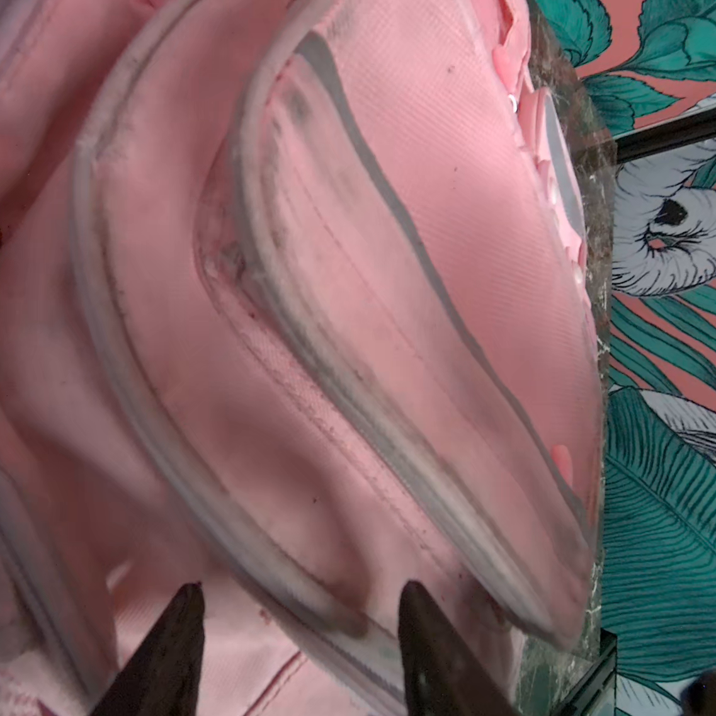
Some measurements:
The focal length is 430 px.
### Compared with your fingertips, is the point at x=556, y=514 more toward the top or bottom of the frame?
Top.

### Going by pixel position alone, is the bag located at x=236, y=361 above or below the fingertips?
Above.

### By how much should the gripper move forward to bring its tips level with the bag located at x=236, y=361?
0.8 inches.

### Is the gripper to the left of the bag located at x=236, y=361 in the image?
No.

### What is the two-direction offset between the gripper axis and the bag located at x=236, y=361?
Left: 0.5 inches, up: 1.8 inches.

